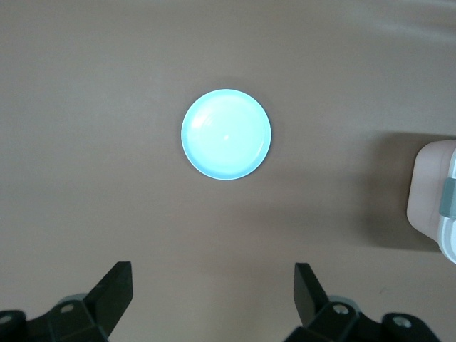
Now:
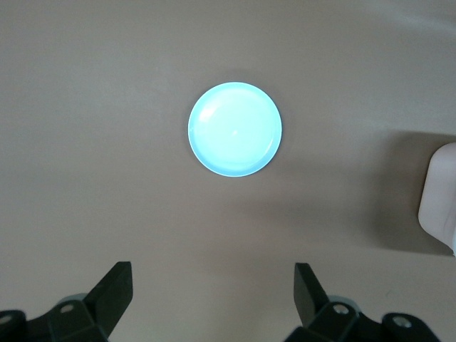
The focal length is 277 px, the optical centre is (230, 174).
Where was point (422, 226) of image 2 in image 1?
[411, 223]
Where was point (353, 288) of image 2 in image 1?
[347, 287]
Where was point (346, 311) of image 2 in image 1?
on the gripper
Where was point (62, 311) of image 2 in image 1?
on the gripper
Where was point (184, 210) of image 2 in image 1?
[180, 214]
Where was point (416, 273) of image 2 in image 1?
[408, 270]
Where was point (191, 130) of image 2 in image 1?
[184, 136]
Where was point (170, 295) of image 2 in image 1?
[168, 298]
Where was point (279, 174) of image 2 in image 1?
[270, 176]
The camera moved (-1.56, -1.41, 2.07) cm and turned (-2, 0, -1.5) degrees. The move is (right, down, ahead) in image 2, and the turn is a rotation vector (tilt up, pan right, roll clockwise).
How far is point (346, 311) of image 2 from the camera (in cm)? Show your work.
Match in image 1: it moves with the camera, so can't triangulate
Depth ≈ 10.2 cm
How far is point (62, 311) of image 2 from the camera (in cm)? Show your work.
Match in image 1: it moves with the camera, so can't triangulate
Depth ≈ 10.3 cm
